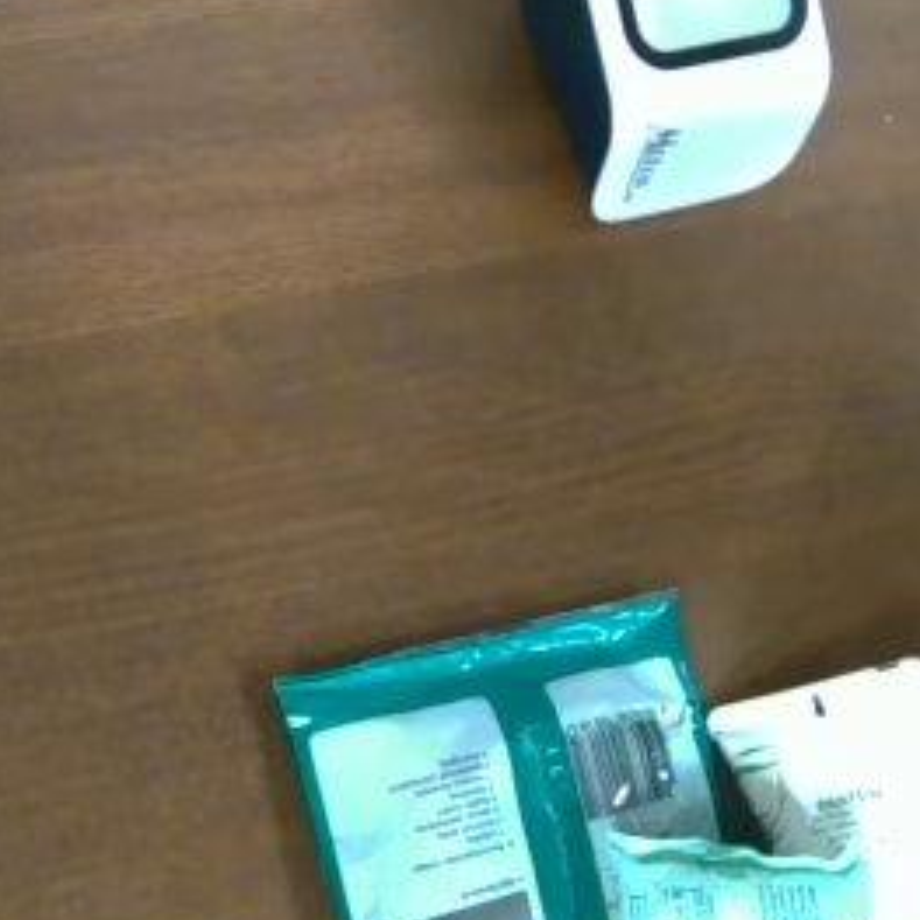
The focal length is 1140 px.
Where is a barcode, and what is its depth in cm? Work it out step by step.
Location: (624, 767)
Edges: (611, 714), (633, 805)
Span in pixels = sqrt((633 - 611)^2 + (805 - 714)^2) = 94 px
Physical span ≈ 3.1 cm
Depth = focal length * physical span / span in pixels = 1140 * 3.1 / 94 = 37.6 cm
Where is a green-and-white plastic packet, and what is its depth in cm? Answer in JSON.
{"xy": [491, 746], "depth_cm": 36.4}
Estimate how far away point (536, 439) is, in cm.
41.6
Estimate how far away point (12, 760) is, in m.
0.354
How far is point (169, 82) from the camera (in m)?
0.425
